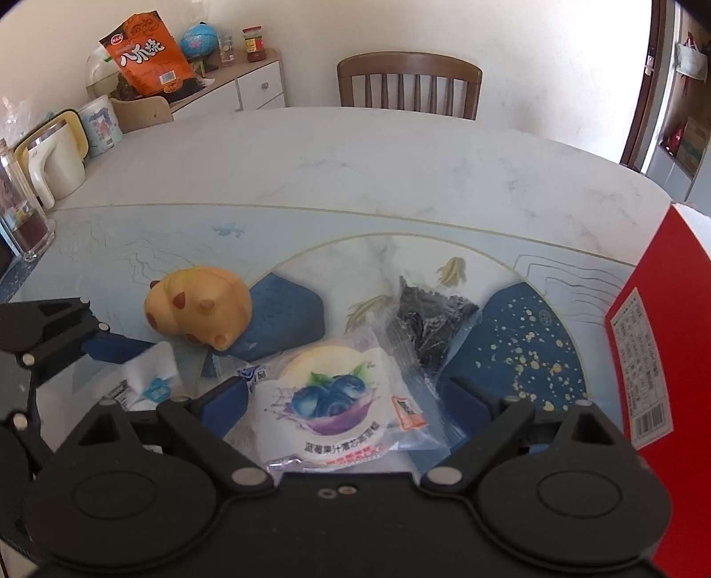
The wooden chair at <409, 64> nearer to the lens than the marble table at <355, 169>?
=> No.
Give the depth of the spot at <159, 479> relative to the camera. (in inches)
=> 1.9 in.
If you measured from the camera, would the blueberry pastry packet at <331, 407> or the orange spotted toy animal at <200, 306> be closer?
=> The blueberry pastry packet.
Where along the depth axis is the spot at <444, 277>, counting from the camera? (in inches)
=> 9.1 in.
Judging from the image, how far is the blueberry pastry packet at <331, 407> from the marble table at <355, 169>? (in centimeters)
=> 28.2 cm.
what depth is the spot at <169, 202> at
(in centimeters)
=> 33.3 cm.
